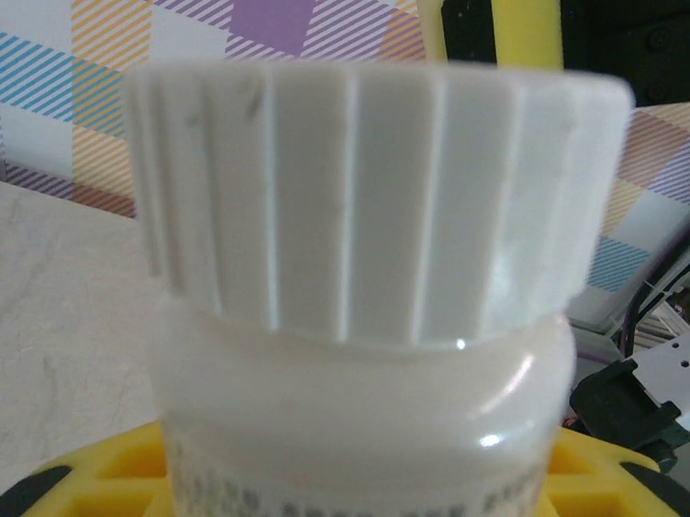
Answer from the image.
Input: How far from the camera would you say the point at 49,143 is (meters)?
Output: Close to 0.573 meters.
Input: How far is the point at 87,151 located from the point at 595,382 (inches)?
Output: About 27.0 inches apart.
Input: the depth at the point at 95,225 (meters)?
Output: It's roughly 0.526 meters from the lens.
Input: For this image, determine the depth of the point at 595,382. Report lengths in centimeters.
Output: Close to 42.7 centimeters.
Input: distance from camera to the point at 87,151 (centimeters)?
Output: It's about 57.9 centimeters away.
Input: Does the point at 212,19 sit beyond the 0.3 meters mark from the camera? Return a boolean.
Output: true
